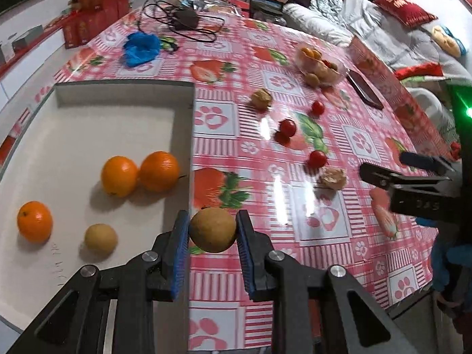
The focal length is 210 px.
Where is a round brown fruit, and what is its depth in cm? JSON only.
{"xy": [213, 230], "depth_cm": 9.8}
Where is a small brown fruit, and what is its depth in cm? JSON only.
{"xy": [100, 238], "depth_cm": 13.3}
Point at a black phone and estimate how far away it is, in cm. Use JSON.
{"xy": [364, 90], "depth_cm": 38.7}
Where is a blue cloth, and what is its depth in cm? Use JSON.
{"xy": [142, 47], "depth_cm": 34.5}
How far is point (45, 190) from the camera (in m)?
0.166
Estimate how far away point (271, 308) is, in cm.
13.7
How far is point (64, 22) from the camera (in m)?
1.315
